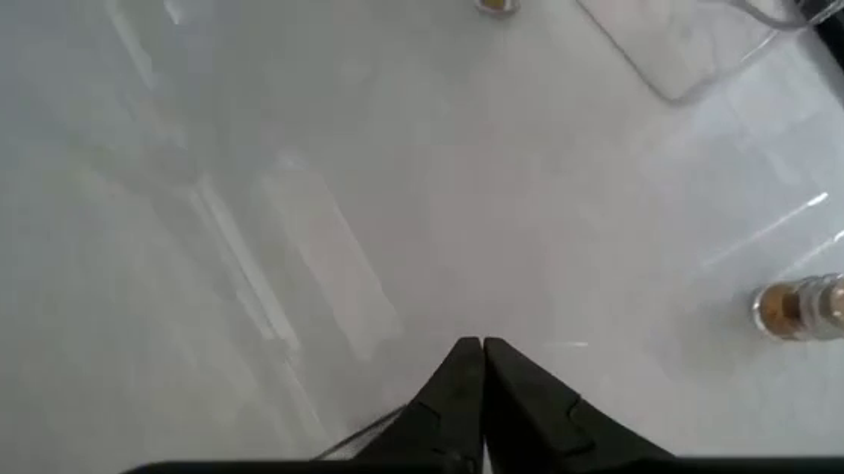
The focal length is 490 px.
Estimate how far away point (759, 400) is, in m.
0.338
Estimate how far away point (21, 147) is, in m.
0.320
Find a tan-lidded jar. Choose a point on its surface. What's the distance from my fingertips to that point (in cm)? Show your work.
Where the fingertips would meet: at (486, 359), depth ≈ 10.9 cm
Tan-lidded jar: at (815, 308), depth ≈ 30.1 cm
Ahead = object depth - fingertip depth = 30.1 - 10.9 = 19.2 cm
Right of the fingertips ≈ 22.2 cm
Down from the fingertips ≈ 0.2 cm
Straight-line distance = sqrt(ahead^2 + right^2 + down^2) = sqrt(19.2^2 + 22.2^2 + 0.2^2) = 29.4 cm
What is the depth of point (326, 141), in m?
0.339
